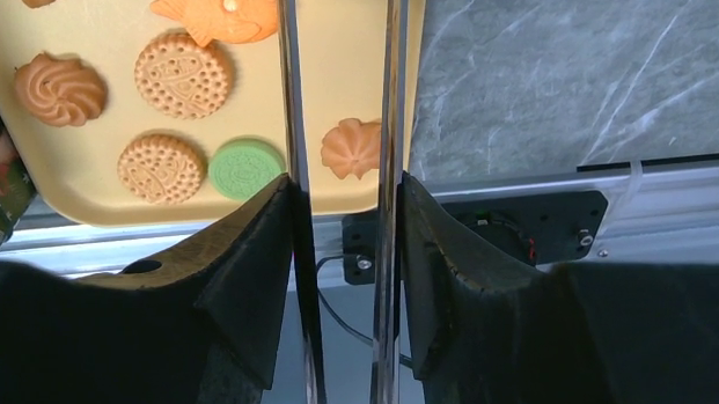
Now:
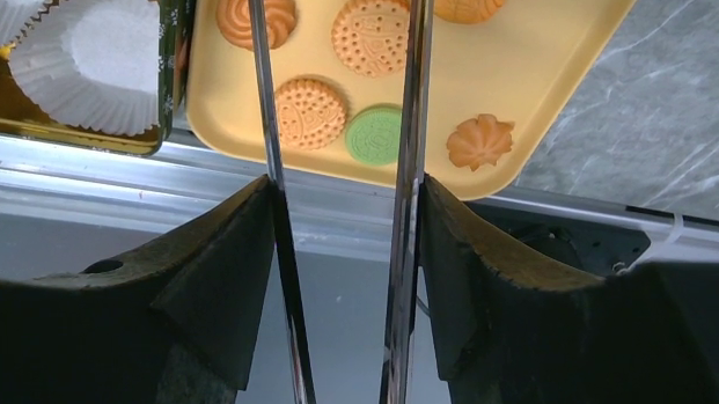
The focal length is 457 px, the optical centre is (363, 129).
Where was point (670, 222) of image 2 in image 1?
[628, 172]
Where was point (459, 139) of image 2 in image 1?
[329, 152]
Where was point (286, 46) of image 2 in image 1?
[107, 112]
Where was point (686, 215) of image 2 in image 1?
[643, 160]
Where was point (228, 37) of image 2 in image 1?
[44, 120]
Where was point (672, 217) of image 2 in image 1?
[628, 166]
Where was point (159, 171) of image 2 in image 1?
[65, 254]
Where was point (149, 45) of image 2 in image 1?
out of view
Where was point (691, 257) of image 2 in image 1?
[671, 203]
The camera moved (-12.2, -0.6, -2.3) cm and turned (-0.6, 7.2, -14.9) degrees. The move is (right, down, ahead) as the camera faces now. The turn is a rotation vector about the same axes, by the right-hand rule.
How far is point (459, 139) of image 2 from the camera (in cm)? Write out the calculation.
In image 1: (329, 152)
Lens distortion: small
With the camera's turn undone = (329, 152) rotated by (0.6, -7.2, 14.9) degrees = (267, 130)
Parallax in x = 267 - 459 = -192 px
Pixels from centre = 267 - 363 = -96 px
Depth = (focal length × move right - pixels from centre × move ahead) / parallax = (457 × (-12.2) - (-96) × (-2.3)) / (-192) = (-5575.4 - 220.8) / (-192) = -5796.2 / (-192) = 30.2 cm
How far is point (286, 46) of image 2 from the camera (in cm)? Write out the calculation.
In image 1: (107, 112)
Lens distortion: small
With the camera's turn undone = (107, 112) rotated by (0.6, -7.2, 14.9) degrees = (41, 27)
Parallax in x = 41 - 286 = -245 px
Pixels from centre = 41 - 363 = -322 px
Depth = (focal length × move right - pixels from centre × move ahead) / parallax = (457 × (-12.2) - (-322) × (-2.3)) / (-245) = (-5575.4 - 740.6) / (-245) = -6316 / (-245) = 25.8 cm
